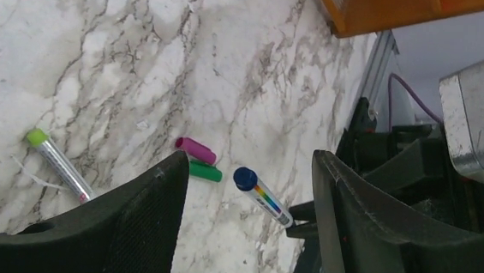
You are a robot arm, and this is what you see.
Pulled directly away from the camera, would the magenta cap at column 197, row 150 lead the way ahead of the blue cap at column 245, row 176?
[A] no
[B] yes
Answer: B
Suppose a caption reads 'the green cap at column 36, row 136 appears on the right side of the magenta cap at column 197, row 150'. Is the caption correct?
[A] no
[B] yes
Answer: A
From the viewpoint of someone looking back toward the camera, is the green cap at column 36, row 136 on their right or left?
[A] left
[B] right
Answer: B
If the magenta cap at column 197, row 150 and the blue cap at column 245, row 176 were lined up directly in front of the lens without changing how far each is from it, which would be at least partly hidden, the blue cap at column 245, row 176 or the magenta cap at column 197, row 150?
[A] the magenta cap
[B] the blue cap
Answer: A
